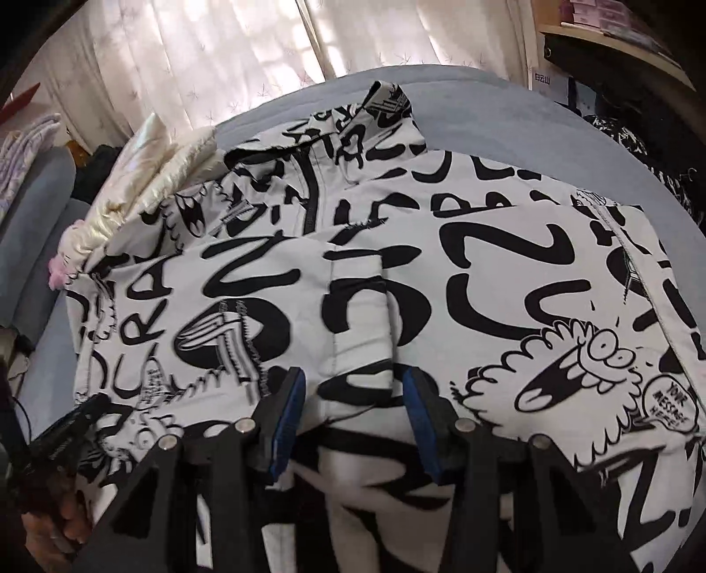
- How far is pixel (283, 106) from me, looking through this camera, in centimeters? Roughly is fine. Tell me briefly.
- The camera sees pixel (283, 106) at a depth of 64 centimeters.
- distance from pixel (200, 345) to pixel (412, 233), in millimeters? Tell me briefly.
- The direct distance between pixel (200, 345) and pixel (412, 233) works out to 174 millimeters.
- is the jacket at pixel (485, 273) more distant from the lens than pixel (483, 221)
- No.
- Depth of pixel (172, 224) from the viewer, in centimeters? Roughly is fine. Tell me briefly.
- Pixel (172, 224) lies at roughly 26 centimeters from the camera.
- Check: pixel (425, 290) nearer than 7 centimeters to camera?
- No.
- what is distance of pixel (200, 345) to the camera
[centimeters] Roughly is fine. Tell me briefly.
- Pixel (200, 345) appears at a camera distance of 17 centimeters.
